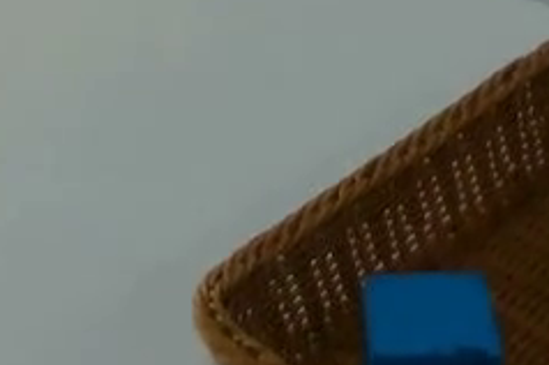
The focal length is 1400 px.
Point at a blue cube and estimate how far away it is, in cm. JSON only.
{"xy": [437, 361], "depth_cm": 54.2}
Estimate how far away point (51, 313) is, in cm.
66.0
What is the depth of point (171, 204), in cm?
71.8
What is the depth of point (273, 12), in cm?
85.0
